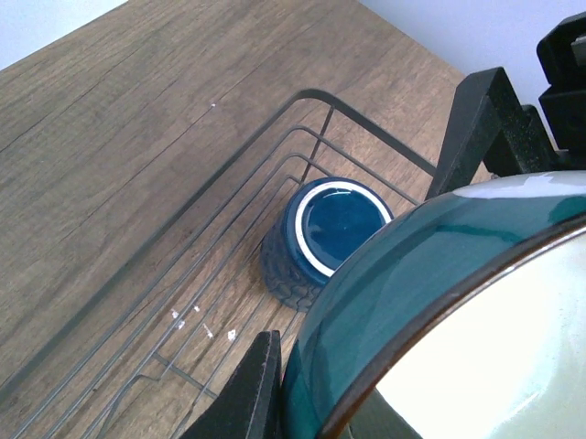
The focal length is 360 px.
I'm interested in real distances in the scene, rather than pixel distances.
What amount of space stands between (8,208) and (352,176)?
1.037 feet

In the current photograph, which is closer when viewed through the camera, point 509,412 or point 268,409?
point 268,409

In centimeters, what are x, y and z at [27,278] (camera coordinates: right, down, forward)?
(-20.9, 4.3, 27.6)

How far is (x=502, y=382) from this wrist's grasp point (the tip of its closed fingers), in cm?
5.7

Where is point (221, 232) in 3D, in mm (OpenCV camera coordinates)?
(-69, 9, 326)

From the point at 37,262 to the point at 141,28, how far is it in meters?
0.282

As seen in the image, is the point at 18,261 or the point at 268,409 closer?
the point at 268,409

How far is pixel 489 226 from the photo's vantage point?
0.180 feet

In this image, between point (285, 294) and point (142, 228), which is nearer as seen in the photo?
point (285, 294)

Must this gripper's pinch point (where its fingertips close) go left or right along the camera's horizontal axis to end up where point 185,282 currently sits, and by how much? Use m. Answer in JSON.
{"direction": "left", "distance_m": 0.095}

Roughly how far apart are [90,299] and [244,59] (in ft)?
1.008

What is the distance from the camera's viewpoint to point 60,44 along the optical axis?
369mm

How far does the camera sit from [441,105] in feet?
1.557

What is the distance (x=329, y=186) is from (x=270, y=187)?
12.6 centimetres

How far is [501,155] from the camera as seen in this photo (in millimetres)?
143

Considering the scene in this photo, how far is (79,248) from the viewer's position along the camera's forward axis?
0.294m

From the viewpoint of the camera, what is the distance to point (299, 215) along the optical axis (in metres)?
0.232

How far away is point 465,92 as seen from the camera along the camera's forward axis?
13.8 centimetres

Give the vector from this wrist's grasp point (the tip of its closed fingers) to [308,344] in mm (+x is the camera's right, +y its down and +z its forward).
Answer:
(2, -12, -28)

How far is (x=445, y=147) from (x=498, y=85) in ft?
0.093

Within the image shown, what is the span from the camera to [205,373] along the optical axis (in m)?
0.280

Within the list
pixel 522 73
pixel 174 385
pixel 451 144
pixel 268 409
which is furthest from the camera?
pixel 522 73

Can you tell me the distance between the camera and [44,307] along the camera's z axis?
27.0cm

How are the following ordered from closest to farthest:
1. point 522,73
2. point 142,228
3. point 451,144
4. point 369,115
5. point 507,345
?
point 507,345 < point 451,144 < point 142,228 < point 369,115 < point 522,73

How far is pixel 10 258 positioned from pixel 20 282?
0.022 m

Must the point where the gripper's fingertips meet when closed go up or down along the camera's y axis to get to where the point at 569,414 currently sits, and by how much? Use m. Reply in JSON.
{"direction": "down", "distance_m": 0.021}

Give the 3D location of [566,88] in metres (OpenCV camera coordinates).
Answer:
(0.105, -0.052, 0.138)
